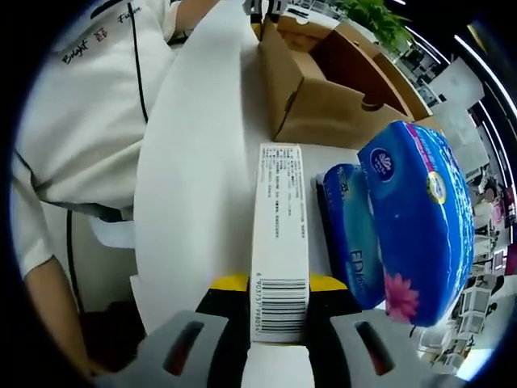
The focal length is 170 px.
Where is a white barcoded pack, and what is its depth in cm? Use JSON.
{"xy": [279, 283], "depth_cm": 8.0}
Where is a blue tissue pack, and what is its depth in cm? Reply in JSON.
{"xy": [352, 242], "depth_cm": 13.1}
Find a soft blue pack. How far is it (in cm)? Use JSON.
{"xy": [417, 186], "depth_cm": 7.1}
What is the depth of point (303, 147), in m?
0.20
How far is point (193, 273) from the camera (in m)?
0.13
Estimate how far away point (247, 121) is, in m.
0.19
